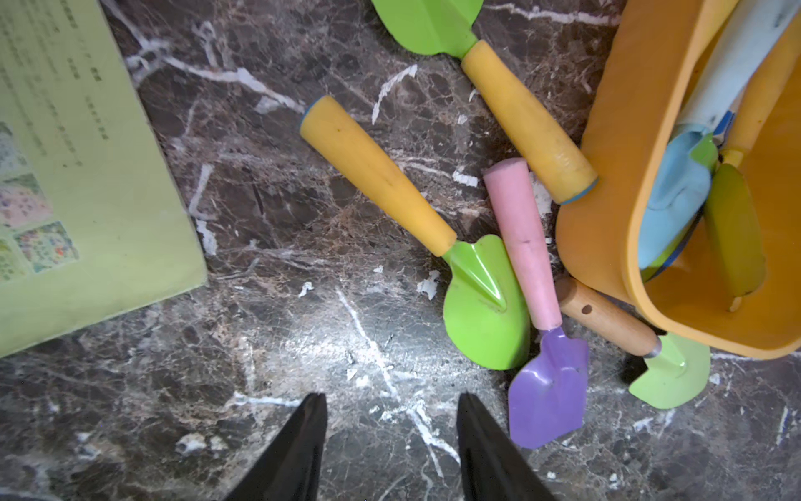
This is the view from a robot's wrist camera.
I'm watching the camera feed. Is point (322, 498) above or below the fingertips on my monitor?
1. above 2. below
2
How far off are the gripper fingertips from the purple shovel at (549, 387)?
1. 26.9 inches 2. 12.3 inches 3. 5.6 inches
3
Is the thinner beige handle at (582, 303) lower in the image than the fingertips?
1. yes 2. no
2
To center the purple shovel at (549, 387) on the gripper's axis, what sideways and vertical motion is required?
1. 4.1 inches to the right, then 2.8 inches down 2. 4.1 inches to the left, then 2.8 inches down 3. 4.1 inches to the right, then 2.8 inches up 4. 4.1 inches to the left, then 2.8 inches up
1
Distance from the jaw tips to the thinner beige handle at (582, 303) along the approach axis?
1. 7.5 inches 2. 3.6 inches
2
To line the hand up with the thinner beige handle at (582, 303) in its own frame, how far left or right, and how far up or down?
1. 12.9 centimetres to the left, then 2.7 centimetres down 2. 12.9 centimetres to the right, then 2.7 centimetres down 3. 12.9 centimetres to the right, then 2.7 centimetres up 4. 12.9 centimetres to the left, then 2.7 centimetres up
2
